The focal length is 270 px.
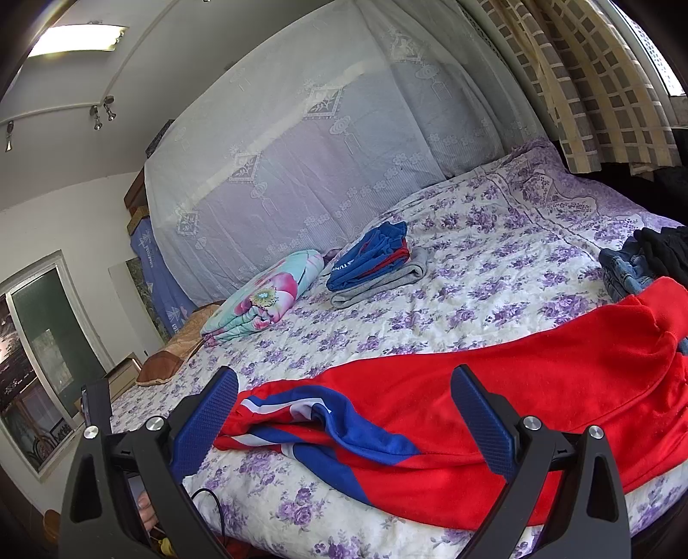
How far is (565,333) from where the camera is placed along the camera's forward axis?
0.188 metres

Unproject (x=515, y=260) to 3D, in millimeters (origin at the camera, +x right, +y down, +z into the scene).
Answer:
(318, -62, 423)

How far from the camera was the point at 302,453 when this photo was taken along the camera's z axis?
0.805ft

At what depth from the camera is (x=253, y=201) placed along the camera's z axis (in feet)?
3.505

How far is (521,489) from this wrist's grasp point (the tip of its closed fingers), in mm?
99

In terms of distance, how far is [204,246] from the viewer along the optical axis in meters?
1.211

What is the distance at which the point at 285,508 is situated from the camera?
0.192m

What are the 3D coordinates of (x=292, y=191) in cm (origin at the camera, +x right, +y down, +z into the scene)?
(-22.1, -41.4, 101.7)

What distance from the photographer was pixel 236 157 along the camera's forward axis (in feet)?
3.316

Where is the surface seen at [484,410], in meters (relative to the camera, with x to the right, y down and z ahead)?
(0.050, 0.042, 0.079)

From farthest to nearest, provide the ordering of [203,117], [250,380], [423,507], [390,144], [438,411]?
[203,117]
[390,144]
[250,380]
[438,411]
[423,507]

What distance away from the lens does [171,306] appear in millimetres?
1555

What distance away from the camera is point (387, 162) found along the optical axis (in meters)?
0.831

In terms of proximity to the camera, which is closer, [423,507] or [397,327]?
[423,507]

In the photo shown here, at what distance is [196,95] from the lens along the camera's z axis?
1130mm

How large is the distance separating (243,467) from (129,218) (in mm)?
2314

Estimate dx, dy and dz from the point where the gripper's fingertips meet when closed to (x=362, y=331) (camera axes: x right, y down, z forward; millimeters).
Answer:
(29, 34, 359)

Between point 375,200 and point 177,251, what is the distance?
3.602 feet

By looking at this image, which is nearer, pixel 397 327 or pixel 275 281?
pixel 397 327

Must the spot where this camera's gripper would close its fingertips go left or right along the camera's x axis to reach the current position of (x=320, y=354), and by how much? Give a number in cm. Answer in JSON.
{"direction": "left", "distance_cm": 4.8}

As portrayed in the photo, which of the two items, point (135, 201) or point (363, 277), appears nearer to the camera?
point (363, 277)

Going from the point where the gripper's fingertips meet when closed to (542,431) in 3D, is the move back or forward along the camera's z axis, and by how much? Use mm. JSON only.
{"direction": "back", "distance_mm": 72}

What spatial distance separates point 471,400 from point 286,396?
322 mm

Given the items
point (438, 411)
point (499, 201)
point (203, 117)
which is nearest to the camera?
point (438, 411)

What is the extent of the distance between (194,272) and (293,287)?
2.594 ft

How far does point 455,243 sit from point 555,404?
0.583 metres

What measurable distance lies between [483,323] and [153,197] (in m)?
1.714
